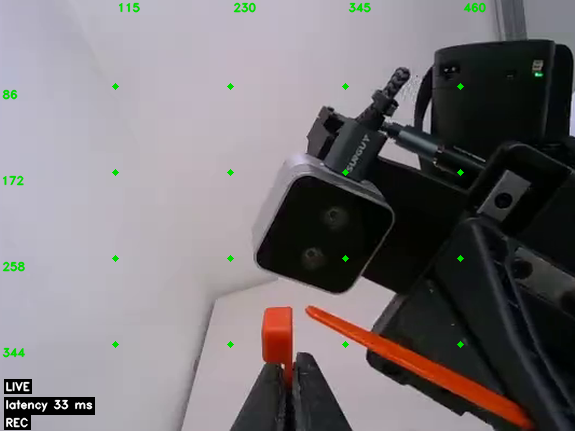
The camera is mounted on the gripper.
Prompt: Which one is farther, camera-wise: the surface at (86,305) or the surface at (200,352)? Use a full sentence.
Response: Between the surface at (86,305) and the surface at (200,352), the one lying at greater depth is the surface at (200,352).

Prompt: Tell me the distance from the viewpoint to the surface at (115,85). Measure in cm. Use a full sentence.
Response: The surface at (115,85) lies at roughly 88.0 centimeters from the camera.

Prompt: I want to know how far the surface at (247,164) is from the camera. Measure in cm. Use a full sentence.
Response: Along the camera's viewing axis, the surface at (247,164) is 94.9 centimeters out.

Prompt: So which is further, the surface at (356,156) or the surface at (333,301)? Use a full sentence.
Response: Between the surface at (356,156) and the surface at (333,301), the object deeper in the scene is the surface at (333,301).

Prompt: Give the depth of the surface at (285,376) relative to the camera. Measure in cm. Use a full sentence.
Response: Looking through the camera, the surface at (285,376) is about 8.6 centimeters away.

